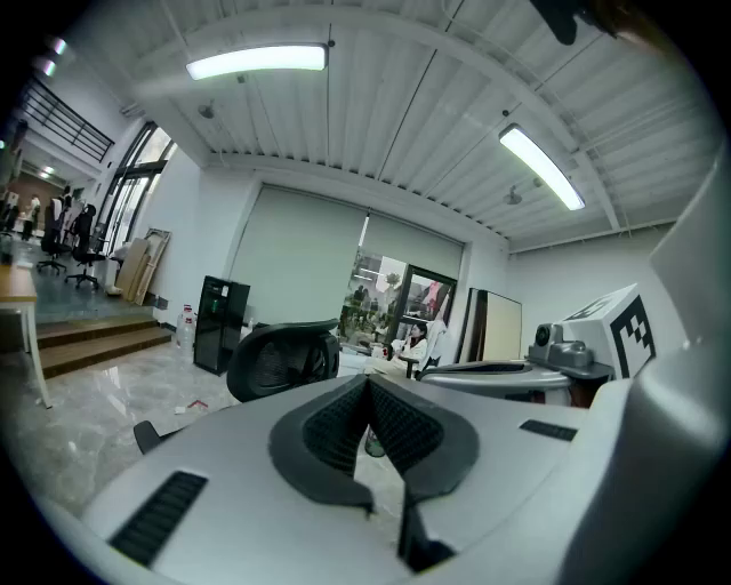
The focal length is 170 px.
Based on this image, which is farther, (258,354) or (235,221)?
(235,221)

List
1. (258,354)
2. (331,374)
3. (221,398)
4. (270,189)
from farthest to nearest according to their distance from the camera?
(270,189), (221,398), (331,374), (258,354)

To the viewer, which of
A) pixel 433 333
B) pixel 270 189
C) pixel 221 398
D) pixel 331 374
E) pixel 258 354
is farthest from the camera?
pixel 270 189

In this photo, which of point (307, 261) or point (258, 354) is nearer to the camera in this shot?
point (258, 354)

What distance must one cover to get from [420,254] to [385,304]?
1020mm

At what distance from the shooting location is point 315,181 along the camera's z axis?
2182 mm

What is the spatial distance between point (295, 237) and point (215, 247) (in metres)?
1.209

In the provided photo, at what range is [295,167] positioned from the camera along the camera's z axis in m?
2.073

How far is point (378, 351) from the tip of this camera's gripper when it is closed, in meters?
2.687

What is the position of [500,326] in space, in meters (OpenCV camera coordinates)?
(2.215, 0.567, 2.358)

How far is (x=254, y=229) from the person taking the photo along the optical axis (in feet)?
7.392

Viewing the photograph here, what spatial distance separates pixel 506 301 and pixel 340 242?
9.381 feet

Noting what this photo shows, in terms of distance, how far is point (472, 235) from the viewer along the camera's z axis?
8.569 ft

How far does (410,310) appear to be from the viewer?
275.5cm

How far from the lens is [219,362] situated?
148.6 centimetres

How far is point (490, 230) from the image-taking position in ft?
8.697

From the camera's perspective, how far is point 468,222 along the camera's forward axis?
100.39 inches

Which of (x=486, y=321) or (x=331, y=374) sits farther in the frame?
(x=486, y=321)

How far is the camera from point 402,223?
2.676 meters

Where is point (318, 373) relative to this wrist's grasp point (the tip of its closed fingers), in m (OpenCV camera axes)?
(-0.126, 0.154, 0.297)

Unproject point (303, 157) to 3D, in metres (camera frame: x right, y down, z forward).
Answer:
(-0.875, -1.924, 2.028)

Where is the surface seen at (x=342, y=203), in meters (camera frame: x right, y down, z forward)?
(-0.348, -1.357, 2.497)

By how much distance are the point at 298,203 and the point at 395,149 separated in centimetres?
157.7

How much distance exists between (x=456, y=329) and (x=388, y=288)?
4.233 ft

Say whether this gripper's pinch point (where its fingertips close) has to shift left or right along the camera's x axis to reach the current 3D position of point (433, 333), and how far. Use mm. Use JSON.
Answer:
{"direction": "right", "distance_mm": 844}

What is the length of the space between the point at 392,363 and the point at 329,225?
210.5 cm

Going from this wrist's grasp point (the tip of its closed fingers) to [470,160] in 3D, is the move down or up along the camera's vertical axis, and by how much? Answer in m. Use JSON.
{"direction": "up", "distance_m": 1.513}
